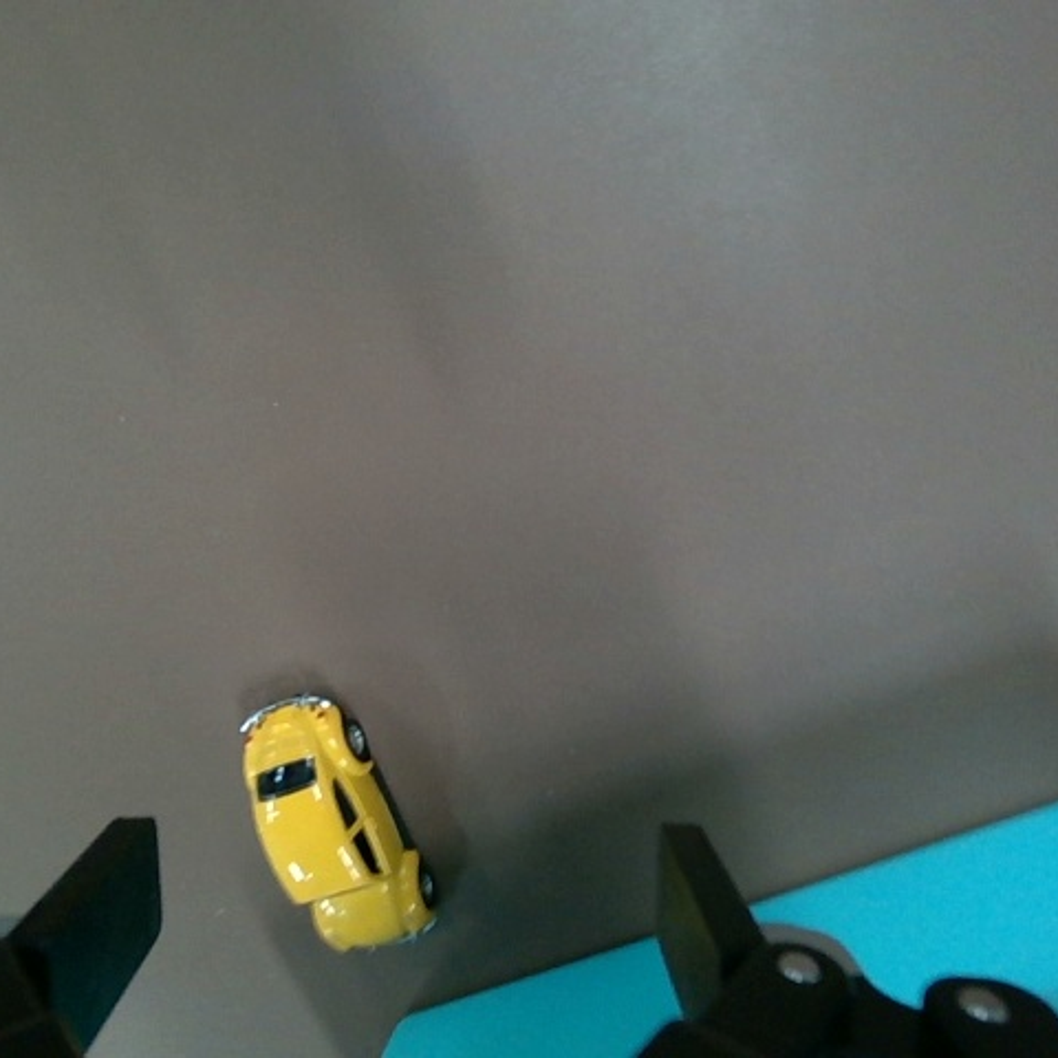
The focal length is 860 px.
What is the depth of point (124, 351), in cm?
33.1
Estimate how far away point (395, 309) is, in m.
0.310
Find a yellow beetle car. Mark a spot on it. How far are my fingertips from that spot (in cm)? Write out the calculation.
Where the fingertips would meet: at (416, 843), depth ≈ 16.4 cm
Yellow beetle car: at (333, 821), depth ≈ 31.9 cm
Ahead = object depth - fingertip depth = 31.9 - 16.4 = 15.5 cm
Right of the fingertips ≈ -4.1 cm
Down from the fingertips ≈ 4.8 cm
Total distance = sqrt(ahead^2 + right^2 + down^2) = sqrt(15.5^2 + (-4.1)^2 + 4.8^2) = 16.7 cm
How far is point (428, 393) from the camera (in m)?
0.315
